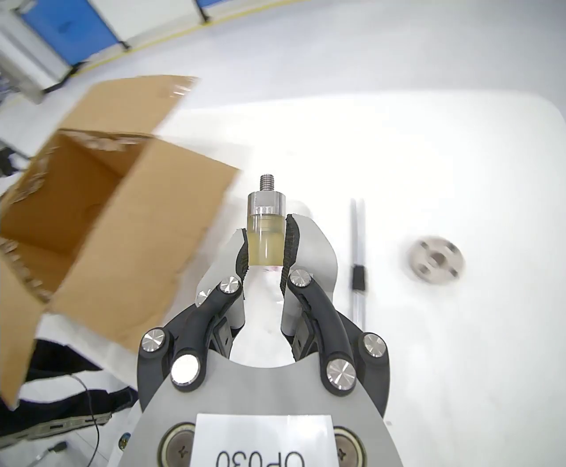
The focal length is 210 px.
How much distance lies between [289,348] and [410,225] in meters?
0.23

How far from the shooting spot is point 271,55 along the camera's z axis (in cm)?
170.2

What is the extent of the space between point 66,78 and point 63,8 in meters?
1.13

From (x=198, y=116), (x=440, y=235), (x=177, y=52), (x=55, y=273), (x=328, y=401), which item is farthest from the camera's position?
(x=177, y=52)

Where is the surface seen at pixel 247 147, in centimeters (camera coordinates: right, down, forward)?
(-4.9, -16.3, 43.8)

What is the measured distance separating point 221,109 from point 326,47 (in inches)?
61.52

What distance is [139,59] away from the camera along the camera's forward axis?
2.53 m

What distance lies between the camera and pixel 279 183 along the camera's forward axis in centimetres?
38.1

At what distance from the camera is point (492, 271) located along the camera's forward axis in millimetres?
238

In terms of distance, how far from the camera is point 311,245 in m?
0.09

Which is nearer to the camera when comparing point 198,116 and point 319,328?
point 319,328

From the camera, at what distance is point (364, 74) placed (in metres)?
1.30

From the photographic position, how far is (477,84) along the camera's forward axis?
103.3 centimetres

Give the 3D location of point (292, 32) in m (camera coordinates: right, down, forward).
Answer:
(0.198, -1.677, 1.751)

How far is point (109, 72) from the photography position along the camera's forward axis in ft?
8.86

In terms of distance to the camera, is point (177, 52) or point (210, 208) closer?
point (210, 208)

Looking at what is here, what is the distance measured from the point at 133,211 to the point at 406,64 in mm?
1718

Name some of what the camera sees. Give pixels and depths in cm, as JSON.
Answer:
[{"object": "round metal flange", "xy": [436, 260], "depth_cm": 25.1}, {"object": "short yellowish cylinder", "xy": [265, 225], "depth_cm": 12.0}, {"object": "thin rod", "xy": [356, 234], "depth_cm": 30.7}, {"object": "white table", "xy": [443, 146], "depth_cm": 31.7}]
